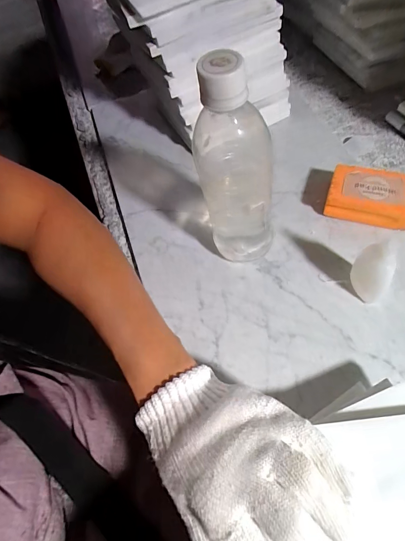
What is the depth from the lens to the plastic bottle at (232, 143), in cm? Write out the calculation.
Edges: (208, 52), (259, 257)
Actual size parallel to the image plane ≈ 18.3 cm
Apparent size = √((259 - 208)² + (257 - 52)²) = 211 px
Focal length ≈ 330 px
Distance = focal length × actual size / apparent size = 330 × 18.3 / 211 = 28.6 cm
